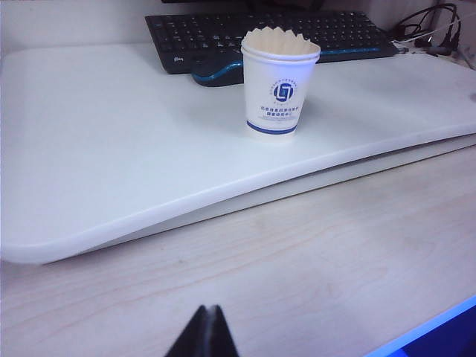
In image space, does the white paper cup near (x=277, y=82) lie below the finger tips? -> No
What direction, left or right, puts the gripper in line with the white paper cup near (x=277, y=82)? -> Right
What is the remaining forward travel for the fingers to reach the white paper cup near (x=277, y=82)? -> 24.1 centimetres
